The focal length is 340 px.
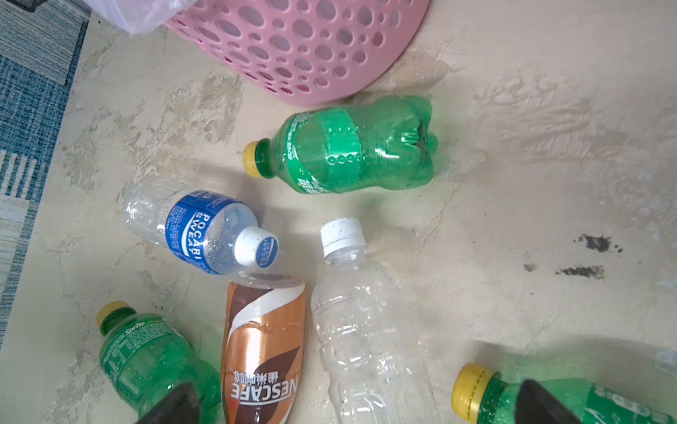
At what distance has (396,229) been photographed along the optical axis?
25.7 centimetres

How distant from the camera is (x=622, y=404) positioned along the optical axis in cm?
14.4

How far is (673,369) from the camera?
165 mm

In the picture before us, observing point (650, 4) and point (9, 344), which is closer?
point (650, 4)

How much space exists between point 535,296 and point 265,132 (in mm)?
273

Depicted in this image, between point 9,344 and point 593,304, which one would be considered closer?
point 593,304

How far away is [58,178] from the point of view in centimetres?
55.5

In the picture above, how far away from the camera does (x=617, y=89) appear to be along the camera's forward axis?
0.668 feet

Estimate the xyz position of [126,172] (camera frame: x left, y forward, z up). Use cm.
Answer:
(27.7, 46.2, 4.8)

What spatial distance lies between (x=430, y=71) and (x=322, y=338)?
20.6 cm

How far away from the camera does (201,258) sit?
27.6 centimetres

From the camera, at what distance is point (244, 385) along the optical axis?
22.7 cm

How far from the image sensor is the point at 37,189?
62.4 cm

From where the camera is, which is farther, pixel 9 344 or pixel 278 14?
pixel 9 344

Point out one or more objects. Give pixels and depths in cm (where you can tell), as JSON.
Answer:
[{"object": "clear bottle", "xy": [380, 377]}, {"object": "blue-label bottle", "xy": [197, 226], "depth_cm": 27.3}, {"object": "green bottle", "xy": [349, 149], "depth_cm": 22.7}, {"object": "bin", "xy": [312, 23], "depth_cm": 21.7}]

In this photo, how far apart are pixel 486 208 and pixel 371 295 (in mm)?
98

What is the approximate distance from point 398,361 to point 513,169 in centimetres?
14.0

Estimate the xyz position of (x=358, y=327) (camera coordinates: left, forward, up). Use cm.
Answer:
(-1.2, 19.3, -6.2)
